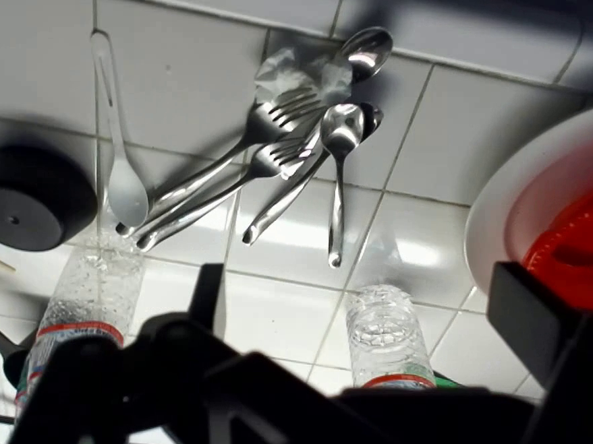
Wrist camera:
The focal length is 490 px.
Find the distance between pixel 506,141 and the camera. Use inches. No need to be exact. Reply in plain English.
The z-distance from the camera to pixel 506,141 is 14 inches.
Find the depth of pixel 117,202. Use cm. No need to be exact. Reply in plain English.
Along the camera's viewing axis, pixel 117,202 is 40 centimeters out.
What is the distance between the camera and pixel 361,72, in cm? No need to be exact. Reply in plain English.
Pixel 361,72 appears at a camera distance of 32 centimeters.
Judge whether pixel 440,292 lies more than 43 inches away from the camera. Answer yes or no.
no
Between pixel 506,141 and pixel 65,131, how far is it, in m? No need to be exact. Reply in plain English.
A string stretched from pixel 65,131 to pixel 506,141 would measure 0.32 meters.
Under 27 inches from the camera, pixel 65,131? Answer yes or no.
yes
